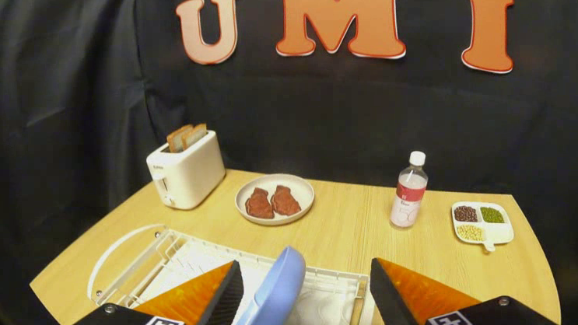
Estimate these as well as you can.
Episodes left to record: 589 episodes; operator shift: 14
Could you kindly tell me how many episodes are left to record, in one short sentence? There are 589 episodes left to record.
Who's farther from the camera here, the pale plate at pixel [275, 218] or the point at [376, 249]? The pale plate at pixel [275, 218].
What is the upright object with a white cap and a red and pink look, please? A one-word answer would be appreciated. Bottle
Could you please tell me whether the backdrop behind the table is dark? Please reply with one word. Yes
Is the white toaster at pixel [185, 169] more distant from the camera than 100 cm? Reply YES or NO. NO.
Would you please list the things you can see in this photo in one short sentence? I can see a toaster with bread, a plate with two brown pieces of food, a bottle, a divided dish of small grains or beans, a white wire rack, a blue curved object, orange letters and gripper fingers.
